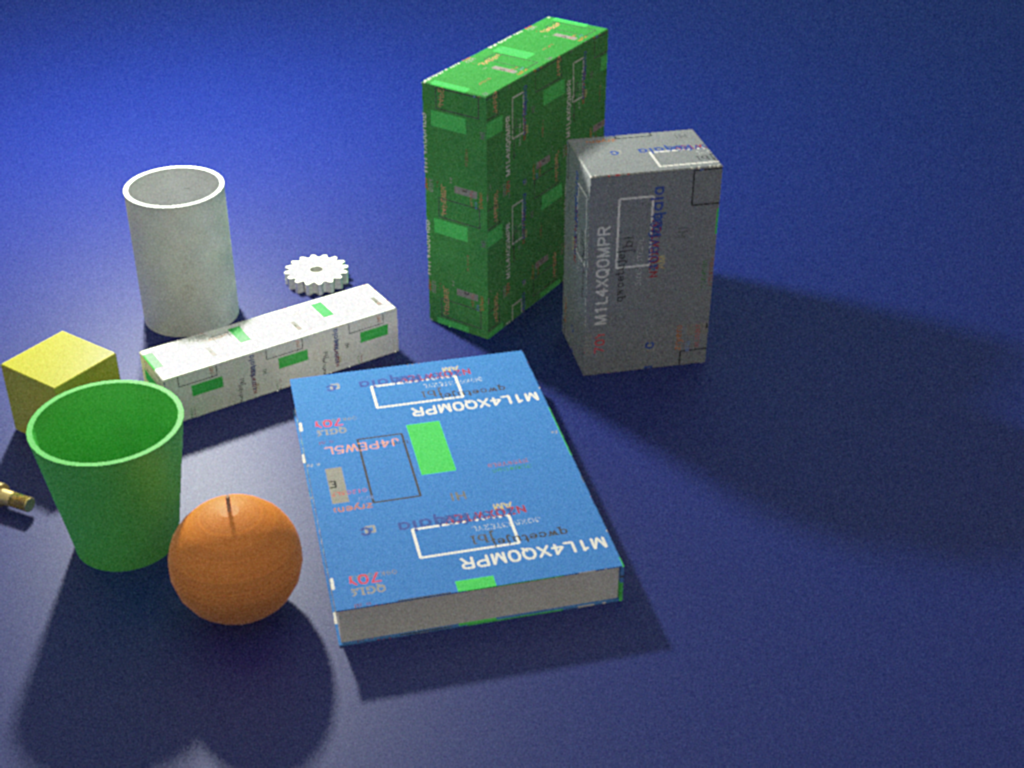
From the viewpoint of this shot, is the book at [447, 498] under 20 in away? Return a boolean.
false
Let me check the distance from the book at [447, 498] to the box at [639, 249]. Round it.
approximately 9 in
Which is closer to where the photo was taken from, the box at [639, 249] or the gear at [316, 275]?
the box
